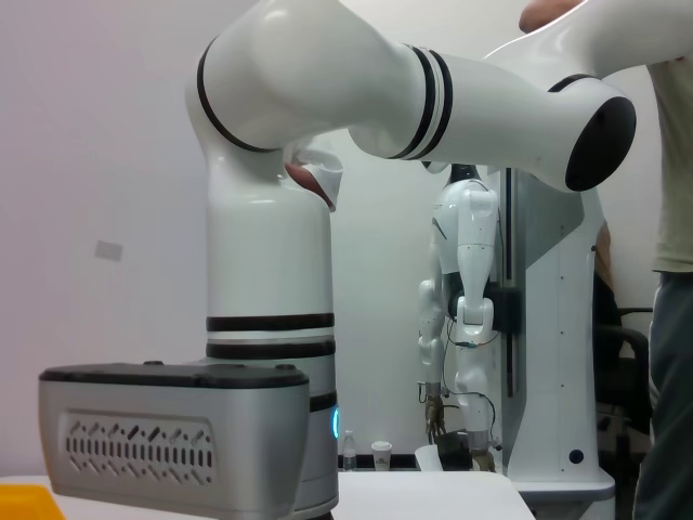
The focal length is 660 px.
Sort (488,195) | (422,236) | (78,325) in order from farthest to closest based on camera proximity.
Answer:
(422,236)
(488,195)
(78,325)

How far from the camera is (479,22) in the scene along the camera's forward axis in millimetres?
2792

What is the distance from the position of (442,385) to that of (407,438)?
1.981ft

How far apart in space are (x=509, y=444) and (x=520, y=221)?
2.255 ft

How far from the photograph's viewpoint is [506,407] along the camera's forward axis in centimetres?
206.8

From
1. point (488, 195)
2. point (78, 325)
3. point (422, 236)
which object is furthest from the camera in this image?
point (422, 236)

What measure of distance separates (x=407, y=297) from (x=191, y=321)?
2.107 meters

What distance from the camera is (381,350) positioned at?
287.9cm

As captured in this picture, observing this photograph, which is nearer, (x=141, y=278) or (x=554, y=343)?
(x=141, y=278)

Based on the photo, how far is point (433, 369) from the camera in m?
2.404

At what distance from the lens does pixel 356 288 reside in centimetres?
285.0

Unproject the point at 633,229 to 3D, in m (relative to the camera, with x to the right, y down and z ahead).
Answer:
(1.298, -0.148, 2.926)

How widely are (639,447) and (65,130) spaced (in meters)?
2.411

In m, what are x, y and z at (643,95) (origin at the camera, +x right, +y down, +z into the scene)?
(1.303, -0.714, 2.848)

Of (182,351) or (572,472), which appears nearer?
(182,351)

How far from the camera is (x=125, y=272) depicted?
800 millimetres

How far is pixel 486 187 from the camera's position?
1.952 meters

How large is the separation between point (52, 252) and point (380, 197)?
2.114 meters

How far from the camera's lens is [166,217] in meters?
0.799

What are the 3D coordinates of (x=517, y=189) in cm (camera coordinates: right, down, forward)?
(53.8, -22.3, 199.9)

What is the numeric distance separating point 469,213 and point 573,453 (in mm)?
812

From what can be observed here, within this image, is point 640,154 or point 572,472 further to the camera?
point 640,154

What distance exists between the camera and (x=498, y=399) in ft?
6.803
